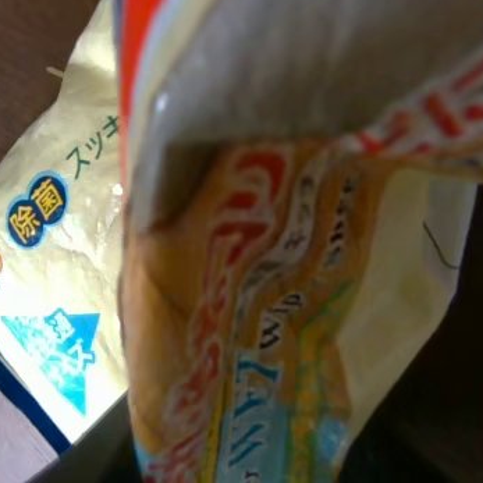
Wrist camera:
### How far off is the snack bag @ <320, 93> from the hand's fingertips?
6.7 cm.

